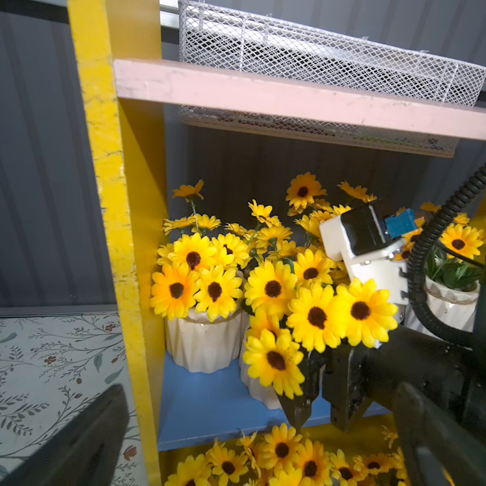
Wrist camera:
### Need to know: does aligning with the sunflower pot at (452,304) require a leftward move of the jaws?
No

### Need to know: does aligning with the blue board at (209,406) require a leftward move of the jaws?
Yes

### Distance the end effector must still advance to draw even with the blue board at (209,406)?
About 4.2 inches

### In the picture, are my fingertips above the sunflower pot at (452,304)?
No

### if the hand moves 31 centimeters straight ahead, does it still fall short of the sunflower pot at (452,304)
No

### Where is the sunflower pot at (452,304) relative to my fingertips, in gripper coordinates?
Right by 9.4 inches, down by 5.1 inches, forward by 8.1 inches

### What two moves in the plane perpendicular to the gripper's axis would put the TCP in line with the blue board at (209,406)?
Left by 1.9 inches, down by 6.4 inches

